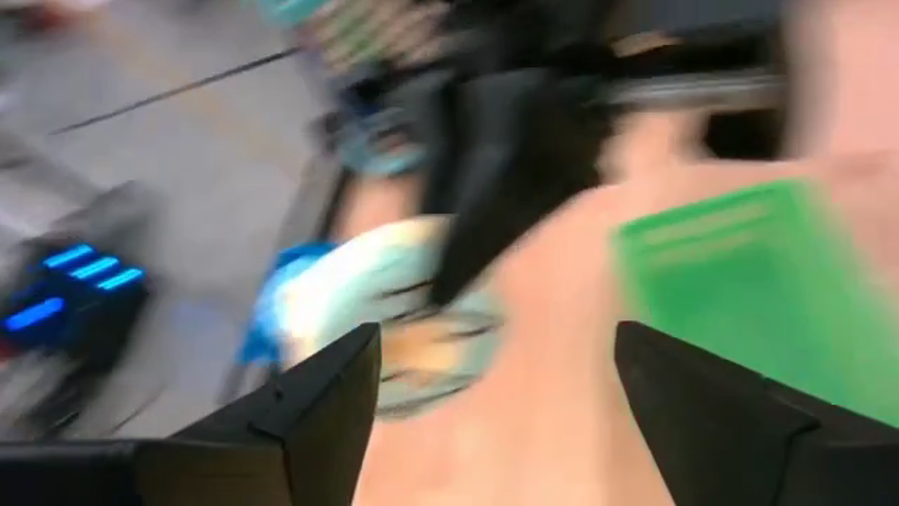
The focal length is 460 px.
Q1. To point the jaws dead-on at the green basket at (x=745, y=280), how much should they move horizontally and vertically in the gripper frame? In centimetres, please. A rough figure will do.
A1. right 19 cm / down 7 cm

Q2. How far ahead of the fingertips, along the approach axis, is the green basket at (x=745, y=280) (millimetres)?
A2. 191 mm

